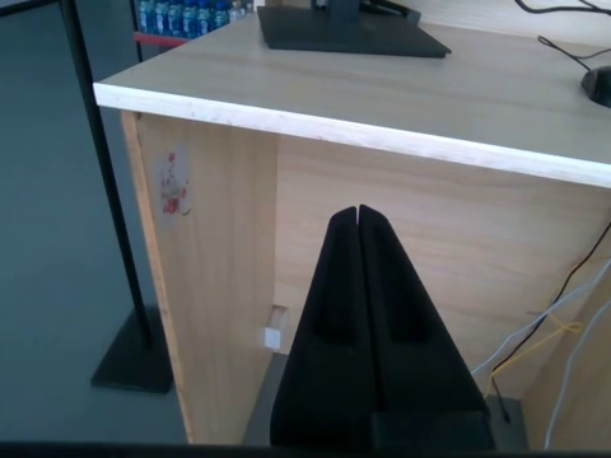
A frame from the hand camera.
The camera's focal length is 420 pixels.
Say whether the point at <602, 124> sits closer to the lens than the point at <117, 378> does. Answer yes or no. Yes
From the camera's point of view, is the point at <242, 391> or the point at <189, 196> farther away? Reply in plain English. The point at <242, 391> is farther.
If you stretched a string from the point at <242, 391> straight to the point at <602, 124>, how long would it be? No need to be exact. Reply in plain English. Somewhere around 825mm.
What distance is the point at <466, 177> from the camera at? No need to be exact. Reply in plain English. Estimated at 828mm.
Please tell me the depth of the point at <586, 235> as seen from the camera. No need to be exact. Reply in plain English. 850mm or so.
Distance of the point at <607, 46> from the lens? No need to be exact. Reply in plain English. The point at <607, 46> sits about 624mm away.
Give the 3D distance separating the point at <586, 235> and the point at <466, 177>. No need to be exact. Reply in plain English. Straight line: 299mm.
